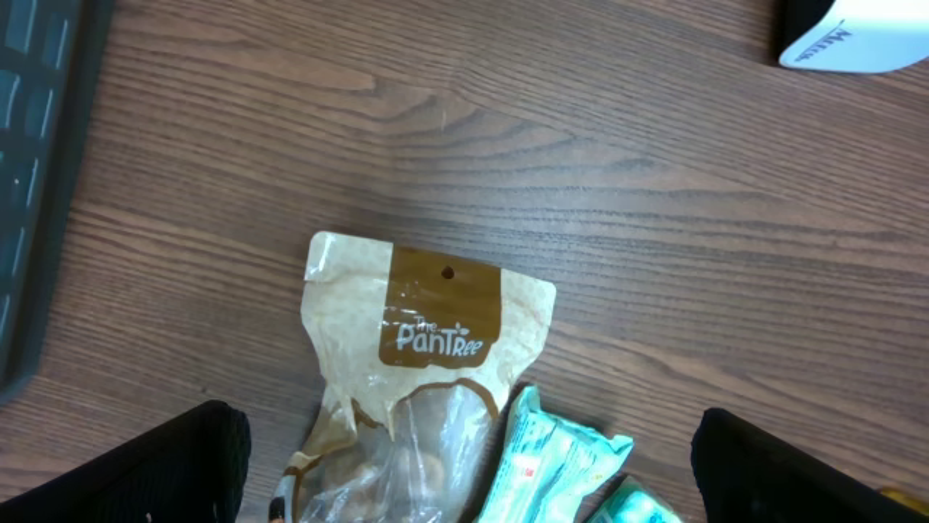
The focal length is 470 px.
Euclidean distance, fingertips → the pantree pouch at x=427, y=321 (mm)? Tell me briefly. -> Close to 160 millimetres.
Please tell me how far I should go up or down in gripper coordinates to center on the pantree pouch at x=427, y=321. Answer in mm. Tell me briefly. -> Go 68 millimetres down.
